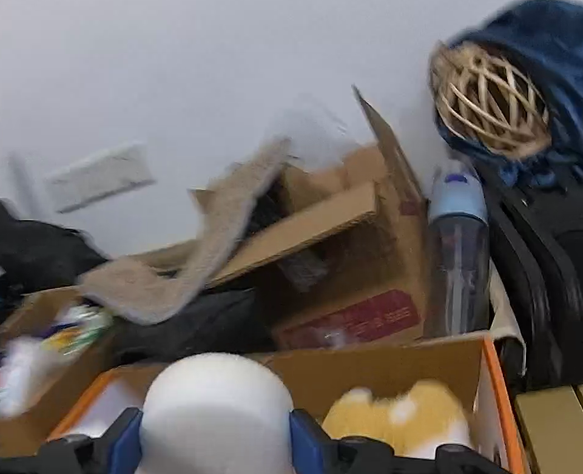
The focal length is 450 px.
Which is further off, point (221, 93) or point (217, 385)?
Point (221, 93)
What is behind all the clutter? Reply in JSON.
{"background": "plain pale wall"}
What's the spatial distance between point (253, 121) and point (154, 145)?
211mm
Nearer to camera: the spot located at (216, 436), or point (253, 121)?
The spot located at (216, 436)
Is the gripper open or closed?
The gripper appears to be open, with its jaws apart around a round white object.
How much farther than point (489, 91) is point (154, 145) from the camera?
250mm
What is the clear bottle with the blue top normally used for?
It is normally used for holding a drink such as water.
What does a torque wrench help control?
How tightly a bolt is turned
